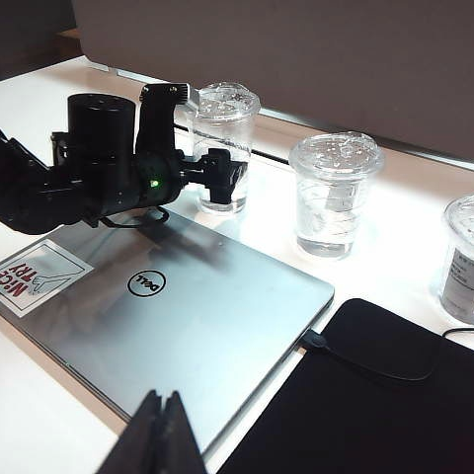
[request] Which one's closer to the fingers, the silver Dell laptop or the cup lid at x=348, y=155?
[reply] the silver Dell laptop
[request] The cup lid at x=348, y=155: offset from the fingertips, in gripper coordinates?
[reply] right 14.6 cm, down 9.1 cm, forward 38.1 cm
